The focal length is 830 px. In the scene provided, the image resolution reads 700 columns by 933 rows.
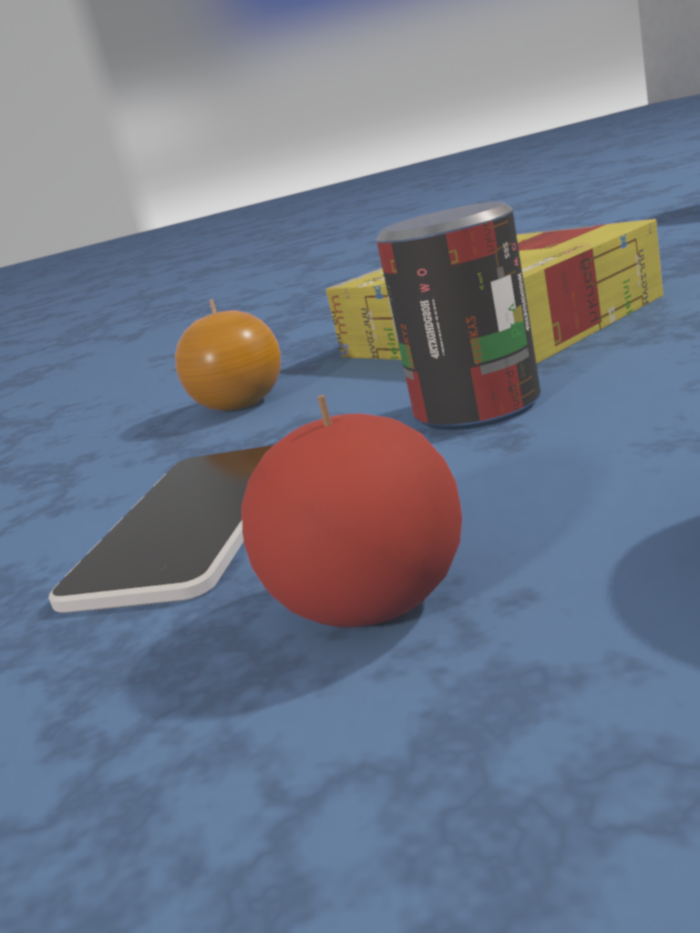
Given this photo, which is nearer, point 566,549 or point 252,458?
point 566,549

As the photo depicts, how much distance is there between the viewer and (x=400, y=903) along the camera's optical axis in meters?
0.184

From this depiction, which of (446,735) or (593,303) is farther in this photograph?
(593,303)

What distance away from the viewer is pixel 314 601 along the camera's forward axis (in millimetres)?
267

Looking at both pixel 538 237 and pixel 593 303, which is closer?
pixel 593 303

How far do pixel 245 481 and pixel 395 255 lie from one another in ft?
0.461

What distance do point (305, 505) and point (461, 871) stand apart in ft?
0.370

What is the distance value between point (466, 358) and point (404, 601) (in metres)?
0.199

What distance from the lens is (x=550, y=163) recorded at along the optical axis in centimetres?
223.8

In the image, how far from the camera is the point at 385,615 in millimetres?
273

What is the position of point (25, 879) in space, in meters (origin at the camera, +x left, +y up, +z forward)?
(0.084, -0.107, 0.216)

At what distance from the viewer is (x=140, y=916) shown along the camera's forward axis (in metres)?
0.197

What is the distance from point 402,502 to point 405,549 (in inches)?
0.58

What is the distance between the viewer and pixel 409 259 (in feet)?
1.398

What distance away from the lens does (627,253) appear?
0.591 meters

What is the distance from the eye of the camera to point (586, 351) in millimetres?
542

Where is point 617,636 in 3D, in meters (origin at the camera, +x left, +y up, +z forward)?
(-0.082, -0.052, 0.254)
